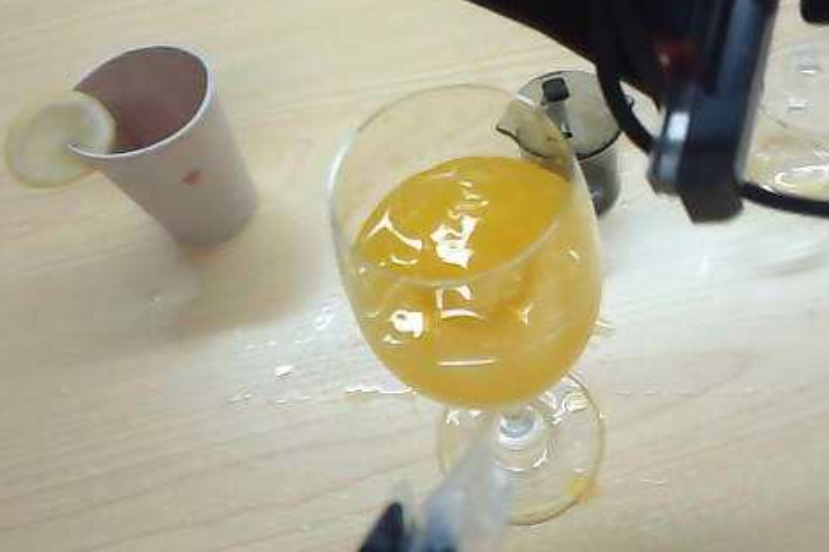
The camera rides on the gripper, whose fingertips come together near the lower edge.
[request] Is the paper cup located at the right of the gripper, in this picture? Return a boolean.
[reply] False
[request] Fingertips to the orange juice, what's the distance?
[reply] About 12.9 cm
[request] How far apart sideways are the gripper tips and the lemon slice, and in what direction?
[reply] Left by 18.9 cm
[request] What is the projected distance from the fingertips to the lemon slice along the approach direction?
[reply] About 27.9 cm
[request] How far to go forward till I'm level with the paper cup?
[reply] About 28.2 cm
